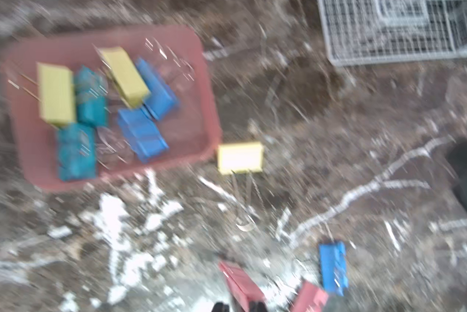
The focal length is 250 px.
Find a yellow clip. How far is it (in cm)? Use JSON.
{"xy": [238, 155], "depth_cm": 28.5}
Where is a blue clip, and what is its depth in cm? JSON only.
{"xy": [332, 251], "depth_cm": 30.5}
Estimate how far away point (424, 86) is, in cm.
37.3
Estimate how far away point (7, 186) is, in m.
0.250
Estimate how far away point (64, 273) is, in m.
0.255
